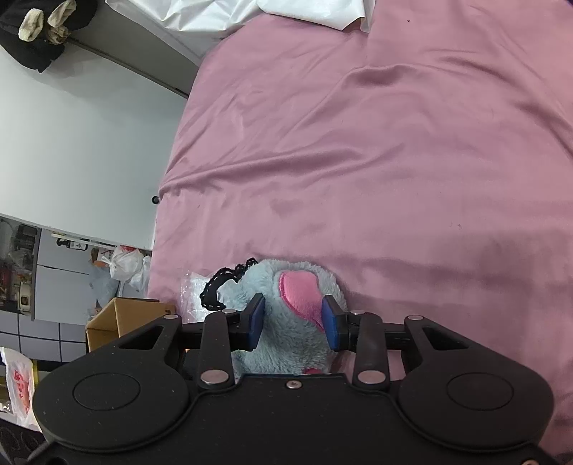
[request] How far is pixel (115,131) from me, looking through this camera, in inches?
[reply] About 40.0 inches
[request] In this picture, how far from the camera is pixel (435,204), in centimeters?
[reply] About 15.0 centimeters
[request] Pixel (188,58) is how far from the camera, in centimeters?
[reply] About 56.1 centimeters
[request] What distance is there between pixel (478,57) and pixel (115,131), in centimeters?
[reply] About 139.5 centimeters
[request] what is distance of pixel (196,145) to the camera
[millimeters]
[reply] About 362 millimeters
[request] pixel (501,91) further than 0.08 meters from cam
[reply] Yes
